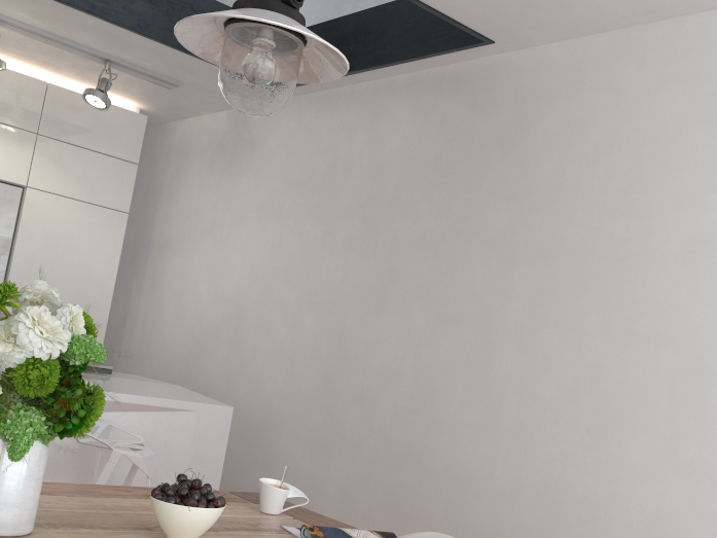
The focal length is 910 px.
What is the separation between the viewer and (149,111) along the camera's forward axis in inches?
230

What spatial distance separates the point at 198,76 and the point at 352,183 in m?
1.14

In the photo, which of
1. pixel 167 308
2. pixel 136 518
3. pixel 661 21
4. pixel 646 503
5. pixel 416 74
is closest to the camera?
pixel 136 518

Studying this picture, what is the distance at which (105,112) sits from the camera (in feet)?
18.1

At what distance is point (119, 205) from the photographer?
5594mm

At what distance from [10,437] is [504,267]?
2.35 metres

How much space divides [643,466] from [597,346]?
45 cm

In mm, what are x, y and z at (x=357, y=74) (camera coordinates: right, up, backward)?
(-4, 929, -4395)

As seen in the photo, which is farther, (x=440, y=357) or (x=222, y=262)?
(x=222, y=262)

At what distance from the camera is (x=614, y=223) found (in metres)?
3.20

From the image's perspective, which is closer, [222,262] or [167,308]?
[222,262]

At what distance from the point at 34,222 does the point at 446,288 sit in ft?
8.87

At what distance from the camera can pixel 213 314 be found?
5.13 meters

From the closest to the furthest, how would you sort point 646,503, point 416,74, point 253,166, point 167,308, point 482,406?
point 646,503
point 482,406
point 416,74
point 253,166
point 167,308

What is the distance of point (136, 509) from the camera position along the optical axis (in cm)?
199

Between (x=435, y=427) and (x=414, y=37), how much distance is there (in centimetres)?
170

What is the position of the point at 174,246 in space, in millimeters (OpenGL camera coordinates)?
(-1134, 139, -5648)

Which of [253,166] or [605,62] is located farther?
[253,166]

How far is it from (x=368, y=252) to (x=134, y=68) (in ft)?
5.64

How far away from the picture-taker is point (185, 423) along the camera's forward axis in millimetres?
3755

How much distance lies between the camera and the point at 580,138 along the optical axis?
3.39 metres

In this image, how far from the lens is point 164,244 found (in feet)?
18.9

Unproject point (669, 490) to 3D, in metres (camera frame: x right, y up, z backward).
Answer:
(0.98, -0.69, -2.83)
